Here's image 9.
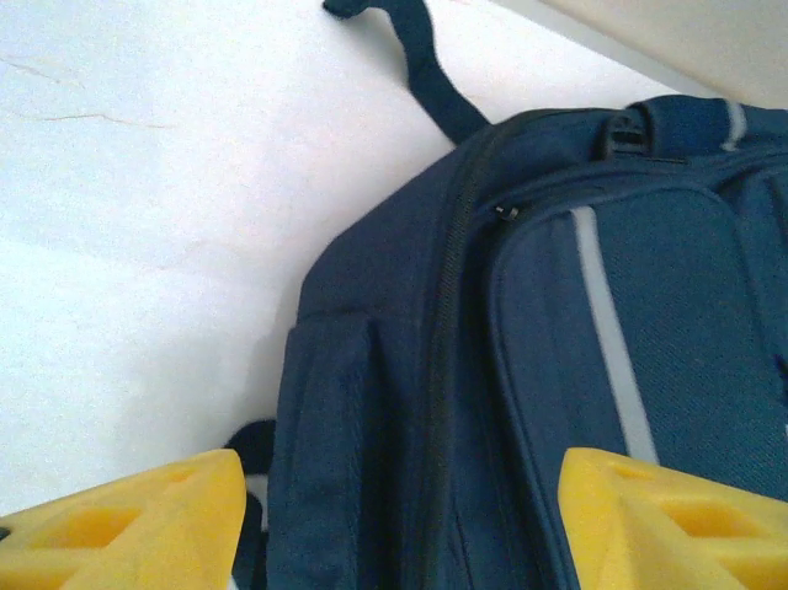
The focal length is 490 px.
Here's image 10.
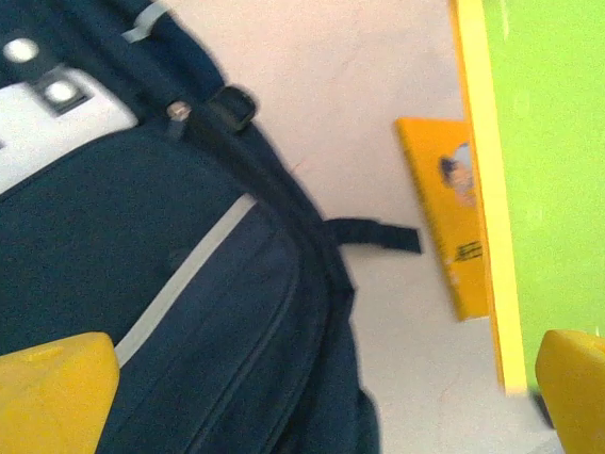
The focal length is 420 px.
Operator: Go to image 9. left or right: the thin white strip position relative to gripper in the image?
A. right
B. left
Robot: A
